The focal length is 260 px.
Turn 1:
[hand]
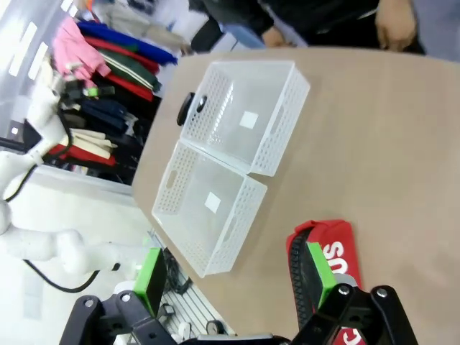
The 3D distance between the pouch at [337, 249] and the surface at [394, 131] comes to 0.191 m.
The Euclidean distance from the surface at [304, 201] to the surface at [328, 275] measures 0.333 m.
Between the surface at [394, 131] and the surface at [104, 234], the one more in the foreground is the surface at [394, 131].
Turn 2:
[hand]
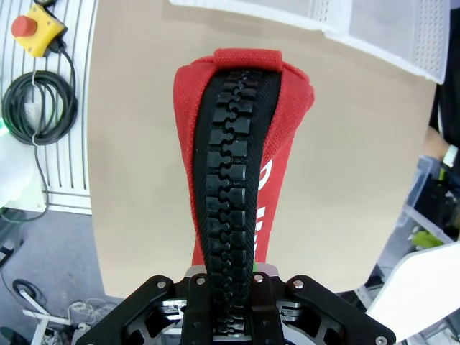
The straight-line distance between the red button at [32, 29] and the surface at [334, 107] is 0.511 m.
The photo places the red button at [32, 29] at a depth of 0.290 m.
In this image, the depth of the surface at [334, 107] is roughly 0.366 m.
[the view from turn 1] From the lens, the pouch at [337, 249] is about 0.330 m away.
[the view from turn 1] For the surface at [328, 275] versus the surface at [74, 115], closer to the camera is the surface at [328, 275].
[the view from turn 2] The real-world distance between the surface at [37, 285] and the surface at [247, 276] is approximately 2.076 m.
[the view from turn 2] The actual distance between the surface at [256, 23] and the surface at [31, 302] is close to 2.276 m.
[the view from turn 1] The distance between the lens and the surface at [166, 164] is 0.837 m.
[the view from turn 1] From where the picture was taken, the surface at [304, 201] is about 0.428 m away.
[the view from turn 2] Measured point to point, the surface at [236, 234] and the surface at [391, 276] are 0.720 m apart.
